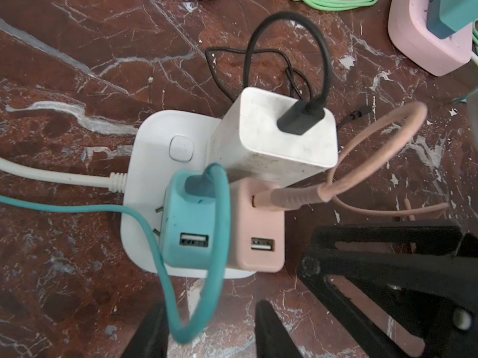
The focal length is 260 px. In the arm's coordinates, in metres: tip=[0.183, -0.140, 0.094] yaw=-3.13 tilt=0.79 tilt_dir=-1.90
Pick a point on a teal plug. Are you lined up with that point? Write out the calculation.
Teal plug: pixel (189, 239)
Where the gripper would land if it went straight down: (168, 284)
Offset right in the picture ~ -0.004 m
Offset up in the picture ~ 0.026 m
Picture right, in the arm's axes = (cos(yaw), sin(yaw)) = (cos(-3.13), sin(-3.13)) = (-1.000, -0.012)
Picture up, in the arm's axes = (-sin(yaw), cos(yaw)) = (0.012, -1.000)
Move = offset right * picture right + offset up * picture up = -0.004 * (-1.000, -0.012) + 0.026 * (0.012, -1.000) = (0.004, -0.026) m
Target = tip + move = (0.183, -0.140) + (0.004, -0.026) = (0.187, -0.166) m
Distance to move = sqrt(0.004**2 + (-0.026)**2) = 0.026 m
Lined up (within 0.02 m)? 0.026 >= 0.02, so no
